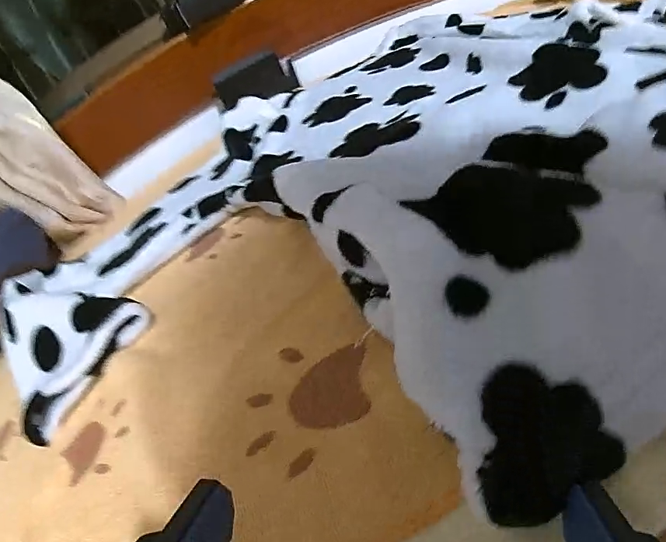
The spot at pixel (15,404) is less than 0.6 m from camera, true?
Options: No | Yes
Yes
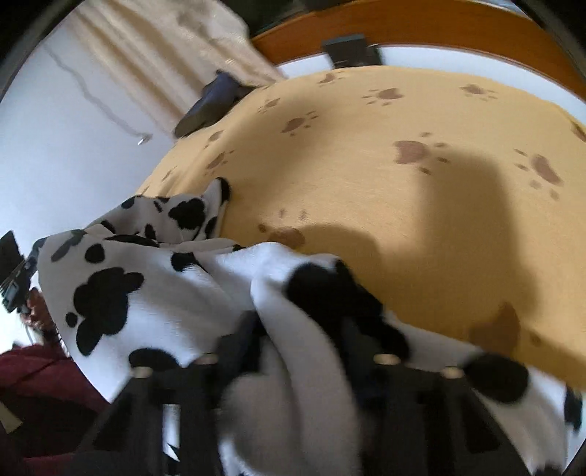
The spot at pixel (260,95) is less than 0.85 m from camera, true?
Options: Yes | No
Yes
